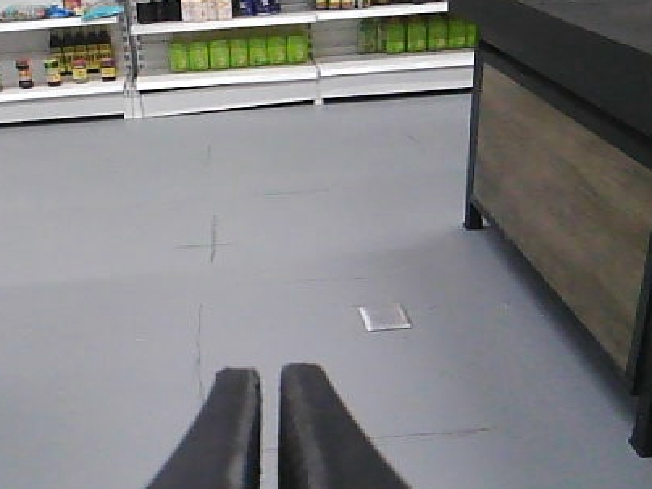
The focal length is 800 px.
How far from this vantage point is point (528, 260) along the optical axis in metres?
2.015

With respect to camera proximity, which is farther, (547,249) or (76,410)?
(547,249)

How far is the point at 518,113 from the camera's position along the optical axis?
198.6cm

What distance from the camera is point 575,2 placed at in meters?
2.083

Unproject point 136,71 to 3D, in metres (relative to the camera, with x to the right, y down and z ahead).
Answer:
(-0.951, -0.868, 3.937)

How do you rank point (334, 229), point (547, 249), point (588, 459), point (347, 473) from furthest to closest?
point (334, 229), point (547, 249), point (588, 459), point (347, 473)

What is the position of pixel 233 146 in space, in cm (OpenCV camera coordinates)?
(-39.6, -42.0, 337.1)

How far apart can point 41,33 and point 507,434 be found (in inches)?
127.01

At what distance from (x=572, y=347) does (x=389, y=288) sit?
1.631 ft

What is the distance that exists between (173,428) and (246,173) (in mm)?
1559

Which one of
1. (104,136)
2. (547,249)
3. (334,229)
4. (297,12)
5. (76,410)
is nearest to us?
(76,410)

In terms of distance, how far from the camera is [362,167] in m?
3.061

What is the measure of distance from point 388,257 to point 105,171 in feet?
4.456

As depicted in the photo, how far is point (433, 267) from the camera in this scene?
2.271 metres

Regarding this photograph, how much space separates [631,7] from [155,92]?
237.7 cm

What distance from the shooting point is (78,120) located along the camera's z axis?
3.826 metres

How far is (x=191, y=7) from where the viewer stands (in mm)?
3728

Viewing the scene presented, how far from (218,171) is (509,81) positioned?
4.513 ft

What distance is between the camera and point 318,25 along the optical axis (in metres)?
4.088

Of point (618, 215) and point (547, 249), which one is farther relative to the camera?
point (547, 249)

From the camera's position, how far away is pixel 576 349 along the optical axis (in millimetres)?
1871

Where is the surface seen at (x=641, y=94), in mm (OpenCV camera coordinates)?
(493, -237, 1304)

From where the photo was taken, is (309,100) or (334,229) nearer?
(334,229)
